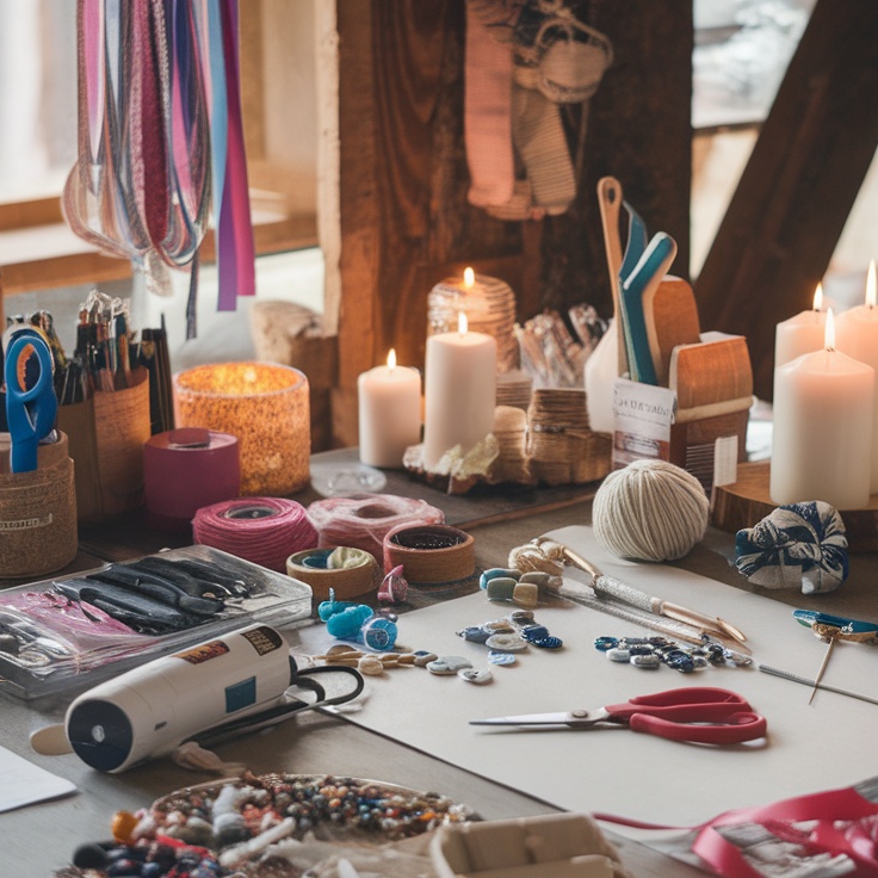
the red-handled scissors at pixel (662,717) max extent:
0.2 metres
the knitting needle at pixel (845,692) z distance from camera:
1.6 metres
the wooden block at pixel (857,521) vs the plastic storage case at pixel (88,650) farther:
the wooden block
